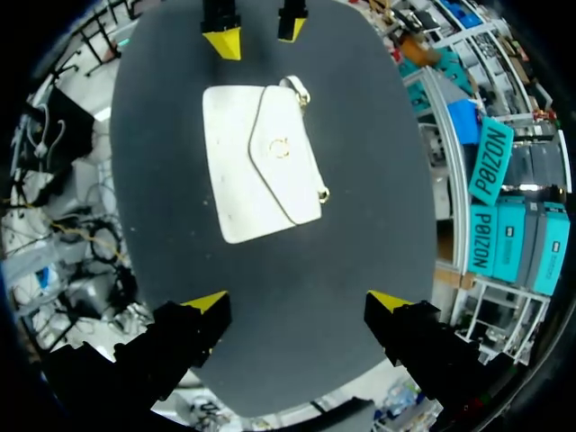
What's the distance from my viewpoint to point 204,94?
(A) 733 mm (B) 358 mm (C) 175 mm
(C) 175 mm
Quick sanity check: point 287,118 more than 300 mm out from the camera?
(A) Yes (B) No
(B) No
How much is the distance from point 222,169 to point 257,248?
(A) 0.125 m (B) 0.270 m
(A) 0.125 m
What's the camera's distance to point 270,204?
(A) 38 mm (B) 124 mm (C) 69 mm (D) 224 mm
(D) 224 mm
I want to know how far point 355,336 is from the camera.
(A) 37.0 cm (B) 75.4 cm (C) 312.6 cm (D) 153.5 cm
(A) 37.0 cm
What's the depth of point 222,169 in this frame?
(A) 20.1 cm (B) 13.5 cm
(A) 20.1 cm
